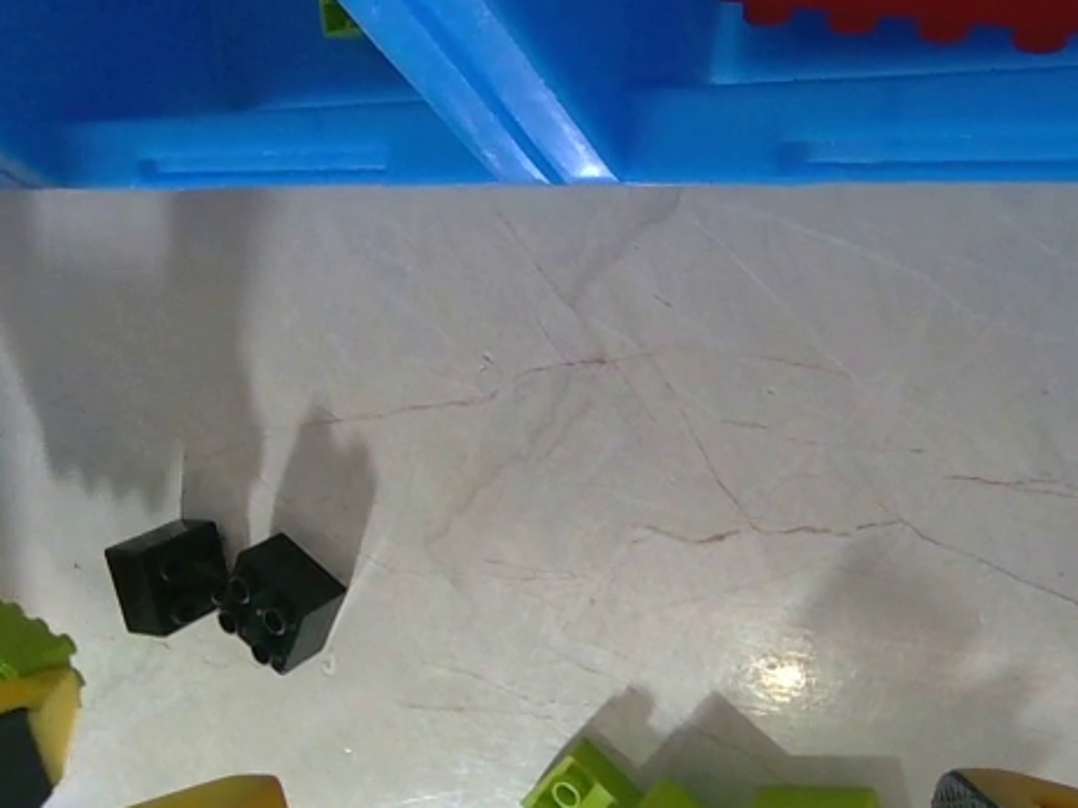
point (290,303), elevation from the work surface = 0 centimeters.
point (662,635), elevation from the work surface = 0 centimeters.
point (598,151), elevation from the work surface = 6 centimeters.
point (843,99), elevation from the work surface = 5 centimeters.
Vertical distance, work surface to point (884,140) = 5 centimeters.
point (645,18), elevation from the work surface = 5 centimeters.
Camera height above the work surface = 21 centimeters.
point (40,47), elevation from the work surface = 5 centimeters.
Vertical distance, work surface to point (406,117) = 6 centimeters.
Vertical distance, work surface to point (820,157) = 5 centimeters.
